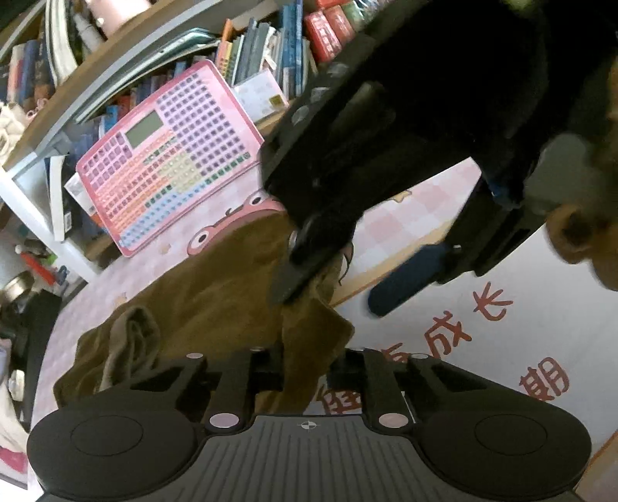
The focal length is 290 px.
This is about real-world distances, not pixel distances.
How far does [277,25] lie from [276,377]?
553 mm

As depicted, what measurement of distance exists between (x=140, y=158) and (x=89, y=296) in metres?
0.289

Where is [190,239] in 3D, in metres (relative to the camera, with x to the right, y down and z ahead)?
(-0.164, -0.038, 0.373)

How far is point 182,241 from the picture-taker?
38.0 centimetres

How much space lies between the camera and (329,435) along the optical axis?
0.055 metres

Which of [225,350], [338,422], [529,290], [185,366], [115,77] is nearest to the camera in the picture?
[338,422]

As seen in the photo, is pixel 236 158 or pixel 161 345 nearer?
pixel 161 345

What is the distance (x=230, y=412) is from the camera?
62 mm

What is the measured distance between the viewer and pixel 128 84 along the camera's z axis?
336mm

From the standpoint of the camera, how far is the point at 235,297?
0.232m

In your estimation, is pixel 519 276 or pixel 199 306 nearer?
pixel 519 276

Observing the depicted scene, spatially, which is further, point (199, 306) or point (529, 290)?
point (199, 306)

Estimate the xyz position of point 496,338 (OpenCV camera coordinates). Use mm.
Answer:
(110, 42, 141)

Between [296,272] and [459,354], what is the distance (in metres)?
0.110

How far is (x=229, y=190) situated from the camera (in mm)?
414

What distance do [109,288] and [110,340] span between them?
261 millimetres

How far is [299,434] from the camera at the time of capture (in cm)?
5.6

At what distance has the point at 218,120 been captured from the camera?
401 millimetres

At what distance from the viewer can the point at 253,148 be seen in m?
0.421

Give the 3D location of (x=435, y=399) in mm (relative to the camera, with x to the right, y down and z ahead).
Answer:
(33, 35, 65)

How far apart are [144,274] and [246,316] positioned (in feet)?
0.830

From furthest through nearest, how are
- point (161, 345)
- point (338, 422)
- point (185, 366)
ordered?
1. point (161, 345)
2. point (185, 366)
3. point (338, 422)

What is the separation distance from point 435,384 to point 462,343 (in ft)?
0.316
